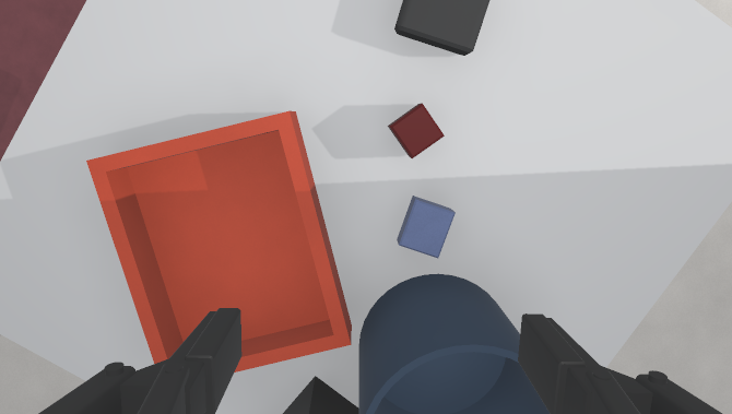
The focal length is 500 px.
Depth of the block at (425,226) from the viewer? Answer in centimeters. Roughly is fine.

Roughly 26 cm from the viewpoint.

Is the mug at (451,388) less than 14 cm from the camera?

no

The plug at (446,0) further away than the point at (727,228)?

no

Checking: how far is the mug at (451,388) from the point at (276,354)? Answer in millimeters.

About 103 mm.

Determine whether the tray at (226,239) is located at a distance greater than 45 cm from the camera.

no

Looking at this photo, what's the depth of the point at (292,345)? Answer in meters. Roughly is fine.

Estimated at 0.26 m.

